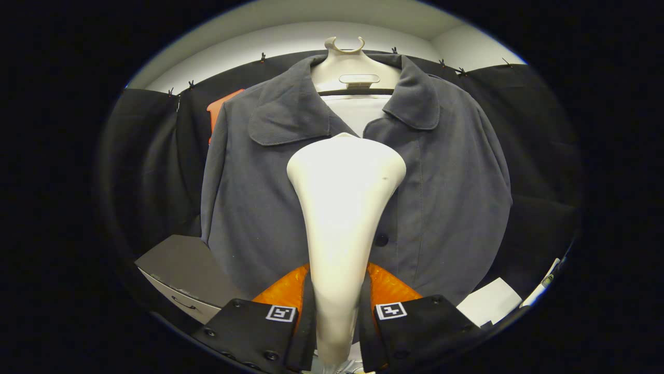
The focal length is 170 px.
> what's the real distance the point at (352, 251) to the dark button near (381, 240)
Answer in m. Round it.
0.07 m.
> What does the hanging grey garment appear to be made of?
Woven fabric
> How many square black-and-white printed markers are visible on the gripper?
Two markers
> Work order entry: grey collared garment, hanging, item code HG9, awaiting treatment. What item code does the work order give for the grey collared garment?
The item code given for the garment is HG9.
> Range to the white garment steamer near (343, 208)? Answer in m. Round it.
0.11 m.
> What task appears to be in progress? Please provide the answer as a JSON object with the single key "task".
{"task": "steaming a hanging garment"}
